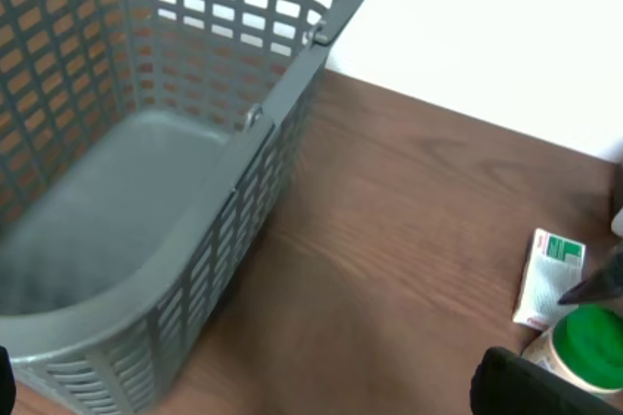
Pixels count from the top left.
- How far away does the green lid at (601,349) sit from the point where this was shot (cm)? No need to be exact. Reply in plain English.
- Around 39 centimeters.
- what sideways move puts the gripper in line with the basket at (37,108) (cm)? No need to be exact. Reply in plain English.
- My estimate is 20 centimeters left.
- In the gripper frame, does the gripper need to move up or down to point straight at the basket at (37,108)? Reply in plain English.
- Move the gripper down.
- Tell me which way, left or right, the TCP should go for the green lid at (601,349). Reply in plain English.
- Going by the photo, right.
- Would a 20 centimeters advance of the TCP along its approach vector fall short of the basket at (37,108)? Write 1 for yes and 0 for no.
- 1
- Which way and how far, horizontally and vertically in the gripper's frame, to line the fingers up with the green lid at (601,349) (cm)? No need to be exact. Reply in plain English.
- Shift 30 centimeters right and 21 centimeters down.
